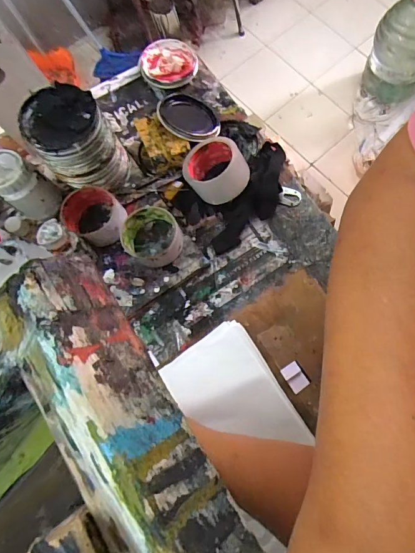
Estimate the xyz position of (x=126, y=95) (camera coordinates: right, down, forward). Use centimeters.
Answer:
(-13.5, -33.6, 70.7)

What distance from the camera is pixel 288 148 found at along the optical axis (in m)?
1.62

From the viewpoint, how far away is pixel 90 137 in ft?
1.72

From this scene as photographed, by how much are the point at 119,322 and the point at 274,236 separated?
0.45 metres

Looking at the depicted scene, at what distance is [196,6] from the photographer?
1.72m

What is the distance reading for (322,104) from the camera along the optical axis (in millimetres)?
1578

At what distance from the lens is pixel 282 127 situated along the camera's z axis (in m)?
1.59

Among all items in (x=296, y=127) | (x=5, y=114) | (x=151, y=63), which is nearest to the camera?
(x=5, y=114)

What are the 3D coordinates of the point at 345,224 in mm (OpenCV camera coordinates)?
(93, -34, 225)

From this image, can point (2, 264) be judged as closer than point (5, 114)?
Yes

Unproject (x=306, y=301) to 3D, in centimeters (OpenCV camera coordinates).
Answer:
(16.3, 3.9, 55.5)

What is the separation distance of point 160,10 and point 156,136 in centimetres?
138.0

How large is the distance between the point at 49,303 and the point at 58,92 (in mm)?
462

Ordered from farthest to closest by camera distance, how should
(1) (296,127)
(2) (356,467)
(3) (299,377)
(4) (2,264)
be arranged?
1. (1) (296,127)
2. (3) (299,377)
3. (4) (2,264)
4. (2) (356,467)

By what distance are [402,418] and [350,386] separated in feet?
0.08

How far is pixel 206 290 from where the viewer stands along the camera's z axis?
58.6 centimetres

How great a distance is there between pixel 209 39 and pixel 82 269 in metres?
1.94

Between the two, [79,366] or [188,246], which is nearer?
[79,366]

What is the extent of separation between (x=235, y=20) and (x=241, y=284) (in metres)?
1.81

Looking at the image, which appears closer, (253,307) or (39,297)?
(39,297)

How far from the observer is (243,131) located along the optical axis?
64.4 cm

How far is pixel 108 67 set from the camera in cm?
159.3

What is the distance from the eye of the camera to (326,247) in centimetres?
56.8
